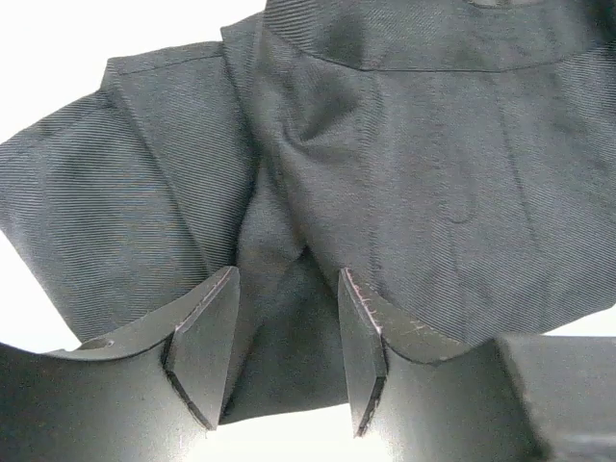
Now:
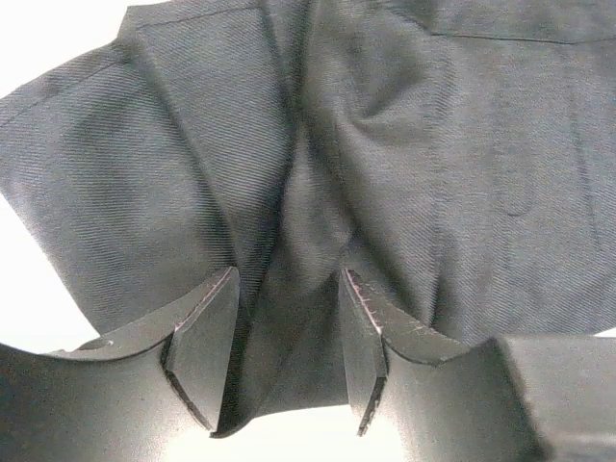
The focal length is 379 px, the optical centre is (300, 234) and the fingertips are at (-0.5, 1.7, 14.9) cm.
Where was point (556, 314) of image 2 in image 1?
[506, 312]
